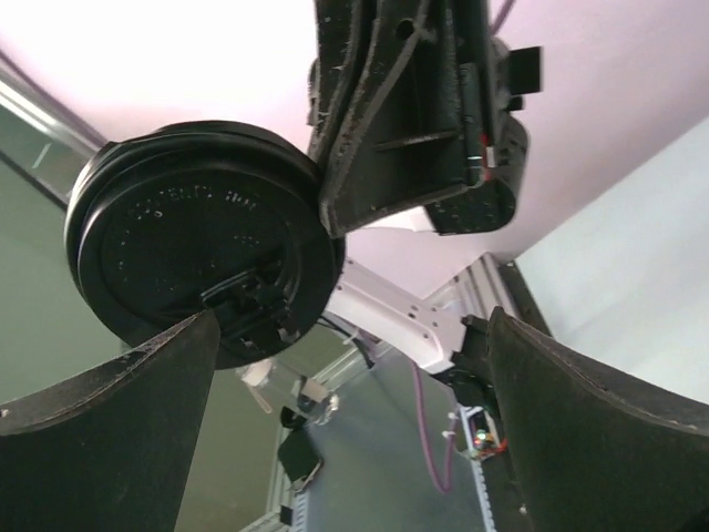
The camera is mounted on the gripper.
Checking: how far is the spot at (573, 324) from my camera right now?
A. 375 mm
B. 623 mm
B.

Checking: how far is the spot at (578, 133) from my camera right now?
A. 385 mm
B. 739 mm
B.

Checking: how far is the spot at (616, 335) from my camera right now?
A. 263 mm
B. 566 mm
B.

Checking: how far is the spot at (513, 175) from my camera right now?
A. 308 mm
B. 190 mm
A.

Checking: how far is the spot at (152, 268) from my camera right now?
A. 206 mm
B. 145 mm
B.

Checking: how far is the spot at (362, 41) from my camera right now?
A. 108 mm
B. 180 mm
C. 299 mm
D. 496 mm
B.

